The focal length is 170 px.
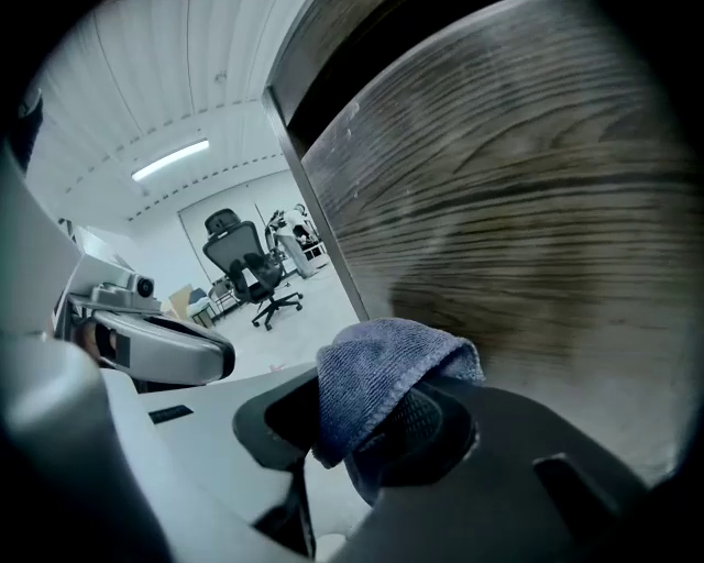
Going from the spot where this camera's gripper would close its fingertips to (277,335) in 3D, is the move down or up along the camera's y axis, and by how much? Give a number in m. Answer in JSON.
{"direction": "down", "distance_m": 0.420}

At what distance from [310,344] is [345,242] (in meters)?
1.09

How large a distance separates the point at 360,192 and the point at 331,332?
43.75 inches

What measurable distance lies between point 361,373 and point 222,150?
13.097 feet

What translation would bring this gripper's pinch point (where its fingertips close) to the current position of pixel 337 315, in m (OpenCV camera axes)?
(-0.116, 0.213, 1.188)

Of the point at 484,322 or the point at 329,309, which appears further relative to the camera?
the point at 329,309

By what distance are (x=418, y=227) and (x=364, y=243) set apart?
0.123 ft

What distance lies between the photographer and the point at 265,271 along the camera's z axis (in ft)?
4.69

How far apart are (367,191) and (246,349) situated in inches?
67.91

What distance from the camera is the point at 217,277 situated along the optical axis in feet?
10.30

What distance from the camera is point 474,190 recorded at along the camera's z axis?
0.150 feet

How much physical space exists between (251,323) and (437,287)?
2.30 meters

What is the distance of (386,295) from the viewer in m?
0.11

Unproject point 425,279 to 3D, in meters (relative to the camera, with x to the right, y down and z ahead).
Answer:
(0.037, -0.001, 0.081)

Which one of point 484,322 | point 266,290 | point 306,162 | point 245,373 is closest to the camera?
point 484,322

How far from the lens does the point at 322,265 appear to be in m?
3.28

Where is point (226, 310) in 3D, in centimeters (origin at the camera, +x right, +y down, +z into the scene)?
(-271.1, 62.7, 304.8)

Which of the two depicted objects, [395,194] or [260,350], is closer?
[395,194]

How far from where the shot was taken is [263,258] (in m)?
1.42

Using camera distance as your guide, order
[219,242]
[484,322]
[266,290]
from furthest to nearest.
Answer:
[266,290] → [219,242] → [484,322]

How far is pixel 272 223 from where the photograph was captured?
96.36 inches

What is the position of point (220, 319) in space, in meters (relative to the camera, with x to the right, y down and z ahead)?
(-2.626, 0.757, 2.769)

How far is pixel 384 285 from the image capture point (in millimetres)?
106

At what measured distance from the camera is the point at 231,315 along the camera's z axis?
8.995 feet

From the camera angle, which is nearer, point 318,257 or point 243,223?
point 243,223

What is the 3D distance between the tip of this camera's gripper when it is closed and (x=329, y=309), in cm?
135.0

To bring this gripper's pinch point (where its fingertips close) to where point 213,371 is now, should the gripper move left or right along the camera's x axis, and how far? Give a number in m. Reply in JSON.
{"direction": "left", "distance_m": 0.075}
